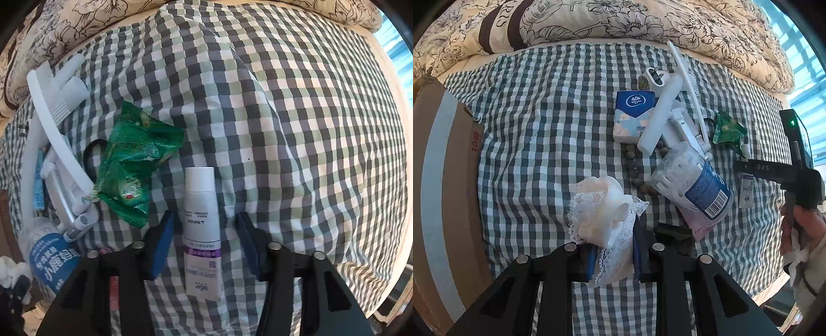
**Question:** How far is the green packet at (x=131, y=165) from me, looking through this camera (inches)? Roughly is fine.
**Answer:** About 4 inches from the camera.

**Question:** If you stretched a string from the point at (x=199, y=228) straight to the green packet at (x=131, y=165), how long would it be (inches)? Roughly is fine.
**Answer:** Best guess: 2 inches.

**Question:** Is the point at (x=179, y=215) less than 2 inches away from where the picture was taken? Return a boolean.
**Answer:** false

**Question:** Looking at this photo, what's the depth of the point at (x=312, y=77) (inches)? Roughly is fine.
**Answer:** Its depth is about 4 inches.

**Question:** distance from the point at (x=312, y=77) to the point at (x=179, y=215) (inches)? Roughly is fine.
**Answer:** Approximately 7 inches.

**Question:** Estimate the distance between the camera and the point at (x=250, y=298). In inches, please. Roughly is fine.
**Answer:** Depth: 4 inches.

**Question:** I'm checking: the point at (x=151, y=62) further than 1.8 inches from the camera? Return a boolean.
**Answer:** true

